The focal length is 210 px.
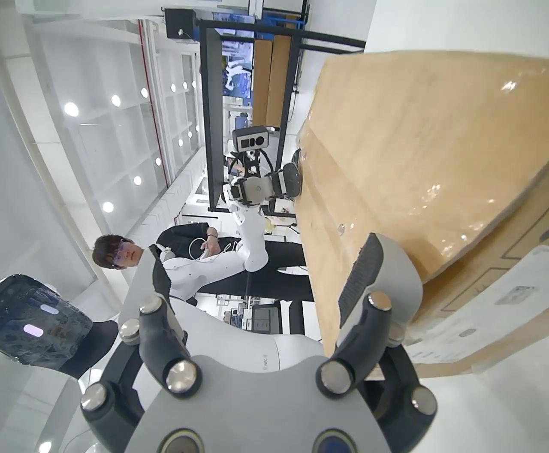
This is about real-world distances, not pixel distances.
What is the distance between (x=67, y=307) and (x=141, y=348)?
57.7 cm

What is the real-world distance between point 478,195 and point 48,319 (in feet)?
2.173

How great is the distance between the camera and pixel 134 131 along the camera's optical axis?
4.897 m

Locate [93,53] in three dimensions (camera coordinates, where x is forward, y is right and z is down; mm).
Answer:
(3569, -3329, -3327)

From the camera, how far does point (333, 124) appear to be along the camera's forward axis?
220 mm

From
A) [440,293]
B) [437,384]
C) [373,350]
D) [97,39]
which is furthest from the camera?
[97,39]

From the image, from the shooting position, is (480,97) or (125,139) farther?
(125,139)

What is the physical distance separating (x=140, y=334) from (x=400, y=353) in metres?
0.094

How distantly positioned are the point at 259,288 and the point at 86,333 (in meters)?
0.683

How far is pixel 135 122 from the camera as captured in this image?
4.901 meters

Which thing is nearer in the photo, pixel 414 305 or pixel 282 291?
pixel 414 305

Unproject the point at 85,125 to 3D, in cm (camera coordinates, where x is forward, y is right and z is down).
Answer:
(366.2, -341.5, -190.9)

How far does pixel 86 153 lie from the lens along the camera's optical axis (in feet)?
12.382

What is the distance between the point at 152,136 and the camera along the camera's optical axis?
5.376 m

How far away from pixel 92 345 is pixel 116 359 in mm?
539

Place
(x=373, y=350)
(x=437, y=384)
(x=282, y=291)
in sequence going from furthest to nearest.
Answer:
(x=282, y=291), (x=437, y=384), (x=373, y=350)

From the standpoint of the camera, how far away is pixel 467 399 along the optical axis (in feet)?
0.673

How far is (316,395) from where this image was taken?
5.4 cm

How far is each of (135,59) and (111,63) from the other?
776 mm

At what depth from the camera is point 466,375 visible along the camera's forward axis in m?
0.212

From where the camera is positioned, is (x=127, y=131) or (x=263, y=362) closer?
(x=263, y=362)

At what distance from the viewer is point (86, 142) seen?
3.744 meters

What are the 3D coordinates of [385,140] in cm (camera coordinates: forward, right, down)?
(12.6, 7.4, -5.4)
